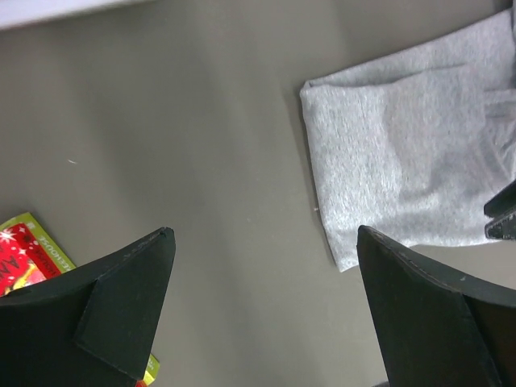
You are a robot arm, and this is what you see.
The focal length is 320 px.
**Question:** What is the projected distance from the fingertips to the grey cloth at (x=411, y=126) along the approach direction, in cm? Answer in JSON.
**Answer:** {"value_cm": 15.8}

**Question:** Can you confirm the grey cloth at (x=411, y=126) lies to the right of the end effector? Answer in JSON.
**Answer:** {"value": true}

